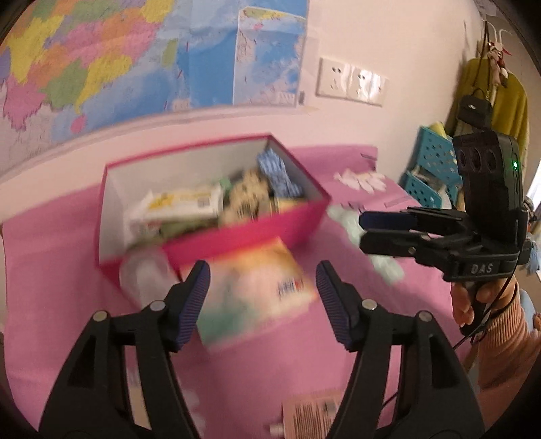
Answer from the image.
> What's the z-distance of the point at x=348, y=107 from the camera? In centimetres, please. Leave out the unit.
42.2
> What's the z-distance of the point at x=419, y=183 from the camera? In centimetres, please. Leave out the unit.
68.5
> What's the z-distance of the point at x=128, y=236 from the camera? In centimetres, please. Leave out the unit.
27.2
